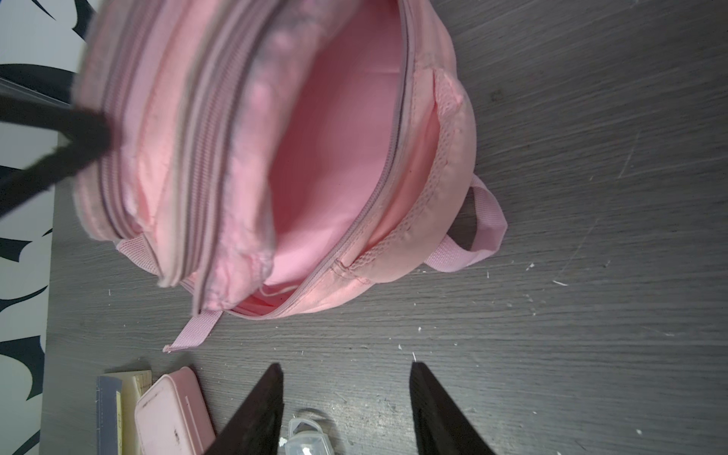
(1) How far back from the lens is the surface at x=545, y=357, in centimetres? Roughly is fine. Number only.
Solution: 16
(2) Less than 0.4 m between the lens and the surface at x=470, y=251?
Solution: Yes
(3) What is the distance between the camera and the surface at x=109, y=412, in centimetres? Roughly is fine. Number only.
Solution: 35
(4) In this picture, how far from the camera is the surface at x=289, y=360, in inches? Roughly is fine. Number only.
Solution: 10
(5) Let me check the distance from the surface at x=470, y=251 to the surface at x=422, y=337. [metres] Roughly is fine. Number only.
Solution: 0.07
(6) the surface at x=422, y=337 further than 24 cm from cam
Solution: No
